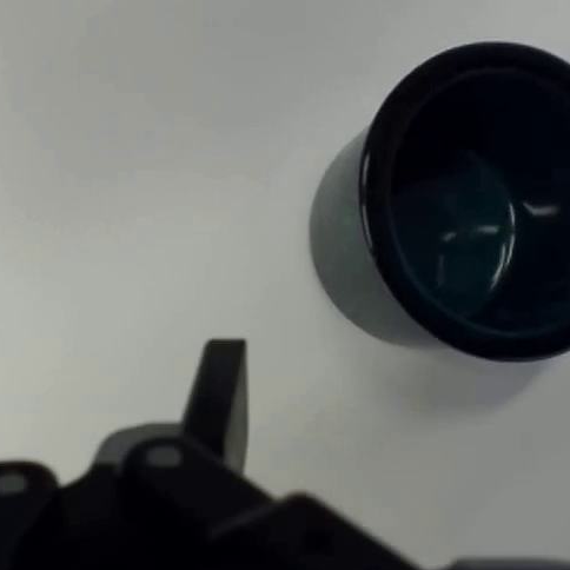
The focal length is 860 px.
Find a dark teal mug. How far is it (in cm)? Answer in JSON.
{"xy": [481, 205], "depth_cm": 35.3}
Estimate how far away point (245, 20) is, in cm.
36.1
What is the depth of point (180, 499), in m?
0.106
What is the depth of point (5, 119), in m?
0.335
